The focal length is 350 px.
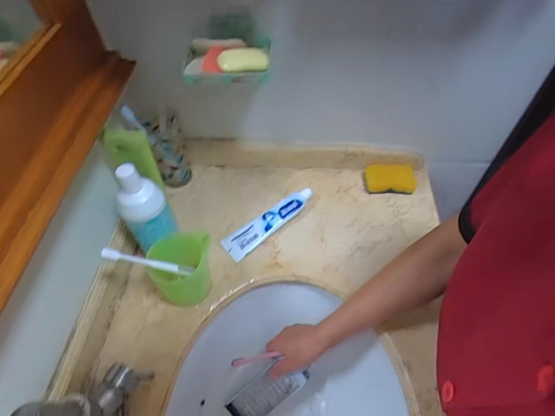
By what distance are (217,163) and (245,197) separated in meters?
0.11

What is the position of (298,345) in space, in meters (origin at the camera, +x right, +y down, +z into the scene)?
(0.030, 0.203, 0.510)

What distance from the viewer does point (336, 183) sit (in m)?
0.73

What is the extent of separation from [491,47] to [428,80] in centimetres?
9.2

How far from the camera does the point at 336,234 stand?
2.112 ft

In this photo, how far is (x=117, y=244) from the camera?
0.58m

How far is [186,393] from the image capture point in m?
0.59

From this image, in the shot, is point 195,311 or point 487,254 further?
point 195,311

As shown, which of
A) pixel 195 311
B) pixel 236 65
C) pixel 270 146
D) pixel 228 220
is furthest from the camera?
pixel 270 146

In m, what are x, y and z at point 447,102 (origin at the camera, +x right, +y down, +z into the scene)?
(0.299, -0.185, 0.637)

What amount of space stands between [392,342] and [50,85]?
0.56 metres

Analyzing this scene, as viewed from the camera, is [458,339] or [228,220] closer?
[458,339]

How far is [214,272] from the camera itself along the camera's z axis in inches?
23.30

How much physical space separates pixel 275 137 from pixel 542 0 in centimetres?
44.3

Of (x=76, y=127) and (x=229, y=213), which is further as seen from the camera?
(x=229, y=213)

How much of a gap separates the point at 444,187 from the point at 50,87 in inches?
28.52

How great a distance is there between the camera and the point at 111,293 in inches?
21.81

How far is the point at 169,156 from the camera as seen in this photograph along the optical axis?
25.81 inches

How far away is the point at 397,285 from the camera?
446 millimetres

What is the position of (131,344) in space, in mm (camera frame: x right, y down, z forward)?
(-222, 207, 516)

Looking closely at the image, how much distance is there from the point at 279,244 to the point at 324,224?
96 millimetres

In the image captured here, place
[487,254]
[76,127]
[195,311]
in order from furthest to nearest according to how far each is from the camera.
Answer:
[195,311], [76,127], [487,254]

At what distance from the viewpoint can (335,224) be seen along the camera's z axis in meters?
0.66
